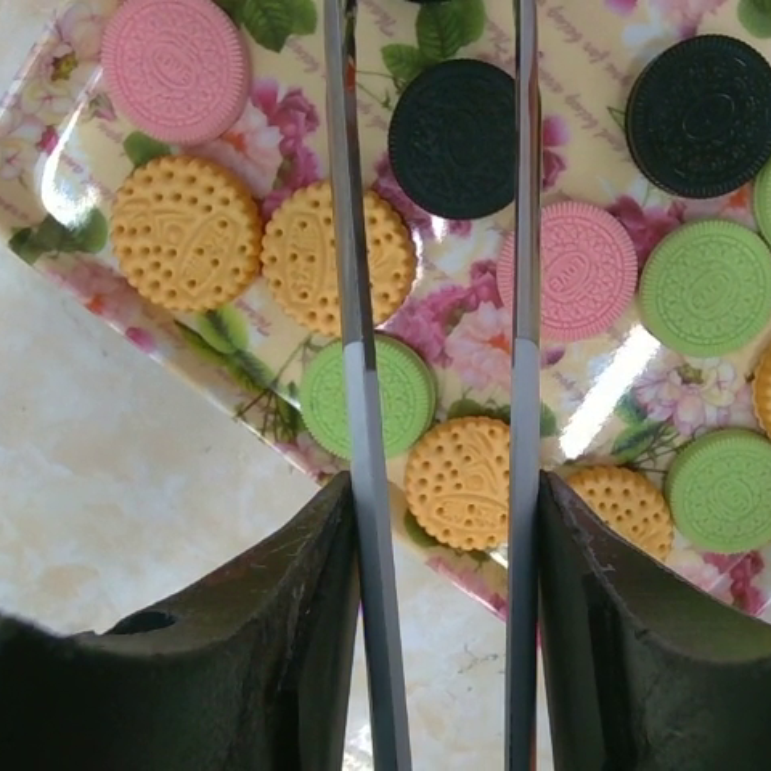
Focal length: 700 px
**Question:** If I nudge the pink cookie near [174, 60] horizontally to increase its separation from the gripper, does it move left or right?
1. left
2. right
**Answer:** 1

**Question:** Seen from the camera, in which direction would pushing the black cookie near [704, 105] sideways first bring it nearer to the pink cookie near [174, 60]: right or left?
1. right
2. left
**Answer:** 2

**Question:** Turn the image upside down: which of the orange cookie near [297, 241] or the pink cookie near [174, 60] would now appear higher?
1. the orange cookie
2. the pink cookie
**Answer:** 1

**Question:** To push the black cookie near [704, 105] off the farther of the photo's left and right edges, which side of it do I poke, right or left?
1. left
2. right
**Answer:** 2

**Question:** The floral tray near [633, 397] lands on which side, left or right, if the image is flipped top-to-bottom?
1. right
2. left
**Answer:** 1

